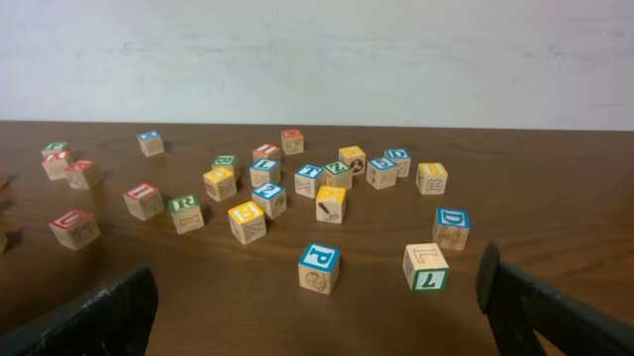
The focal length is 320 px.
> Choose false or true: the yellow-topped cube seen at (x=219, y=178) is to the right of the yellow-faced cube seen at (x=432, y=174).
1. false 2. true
1. false
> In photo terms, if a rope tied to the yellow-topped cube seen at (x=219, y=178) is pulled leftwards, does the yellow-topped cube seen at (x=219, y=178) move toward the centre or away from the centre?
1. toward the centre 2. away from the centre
2. away from the centre
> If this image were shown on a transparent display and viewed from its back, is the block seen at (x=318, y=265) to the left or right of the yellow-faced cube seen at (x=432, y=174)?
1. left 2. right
2. right
